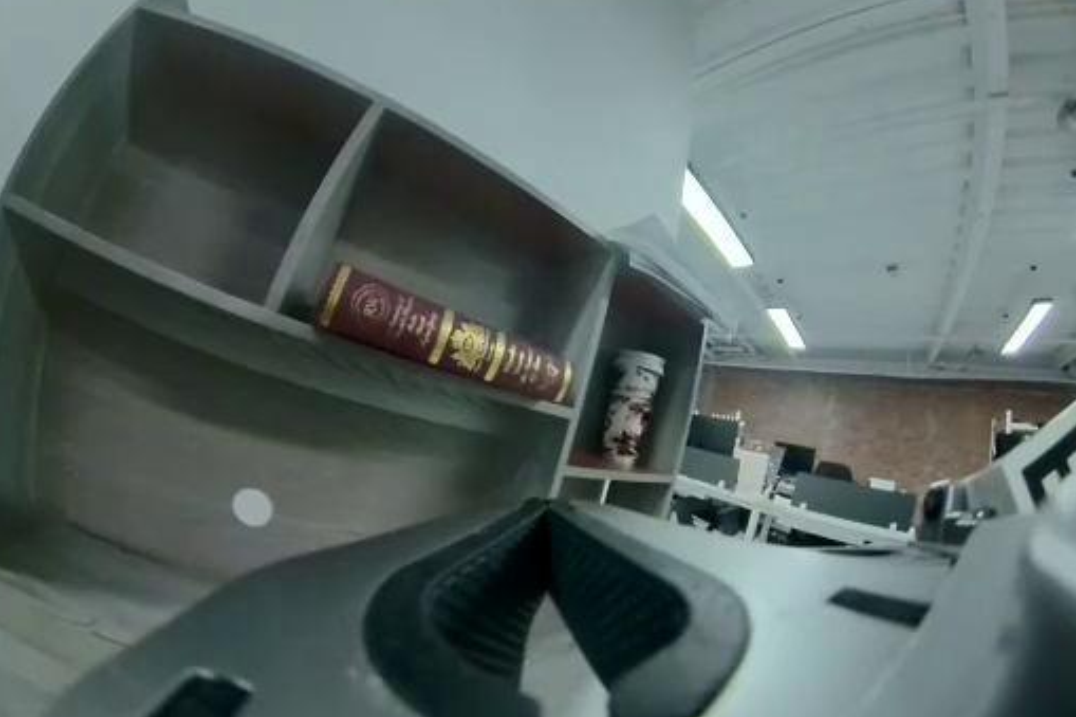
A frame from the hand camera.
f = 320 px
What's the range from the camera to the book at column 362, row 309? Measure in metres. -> 0.186 m
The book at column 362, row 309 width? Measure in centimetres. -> 4.2 cm
